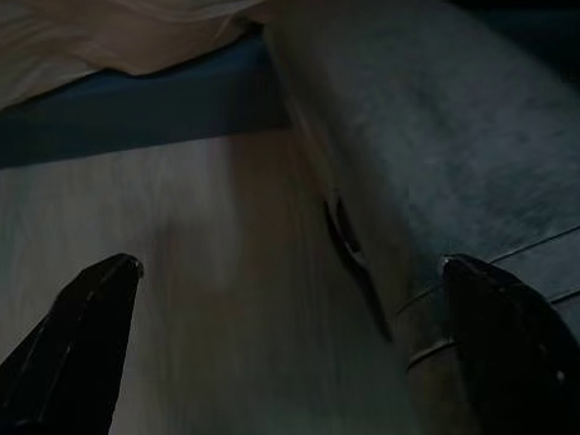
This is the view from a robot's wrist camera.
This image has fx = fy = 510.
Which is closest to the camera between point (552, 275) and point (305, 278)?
point (552, 275)
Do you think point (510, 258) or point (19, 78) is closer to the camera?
point (510, 258)
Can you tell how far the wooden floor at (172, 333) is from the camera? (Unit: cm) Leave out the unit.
48.9
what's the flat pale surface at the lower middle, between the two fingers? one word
Floor
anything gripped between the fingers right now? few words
No, nothing between them
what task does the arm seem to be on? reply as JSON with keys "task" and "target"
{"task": "probably reaching to pick something up", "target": "possibly the thin dark item beside the grey fabric shape"}
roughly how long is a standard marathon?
About 42.2 km
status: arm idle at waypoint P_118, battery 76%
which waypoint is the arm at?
The arm is at waypoint P_118.
